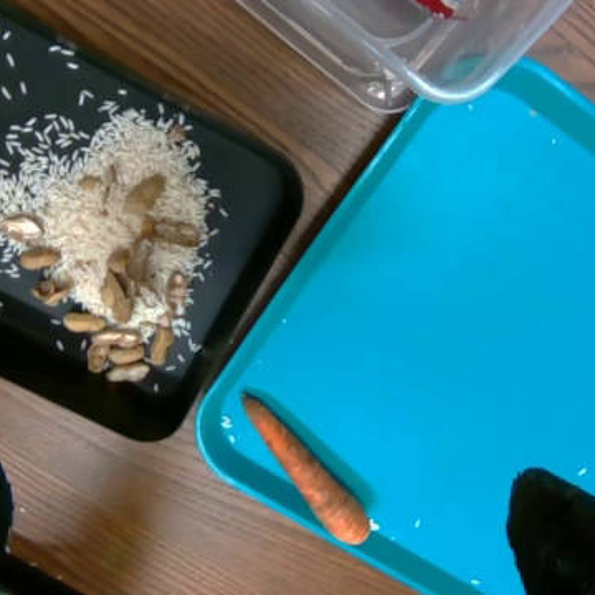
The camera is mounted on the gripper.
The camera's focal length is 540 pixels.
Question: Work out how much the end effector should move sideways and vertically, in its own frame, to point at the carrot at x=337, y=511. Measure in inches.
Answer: right: 2.0 inches, down: 8.0 inches

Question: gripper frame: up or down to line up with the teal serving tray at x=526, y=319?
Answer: down

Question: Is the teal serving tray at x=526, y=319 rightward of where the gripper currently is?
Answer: yep

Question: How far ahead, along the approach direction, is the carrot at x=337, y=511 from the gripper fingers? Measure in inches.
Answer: 7.1 inches

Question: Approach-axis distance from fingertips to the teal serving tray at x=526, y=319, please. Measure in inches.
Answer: 8.5 inches

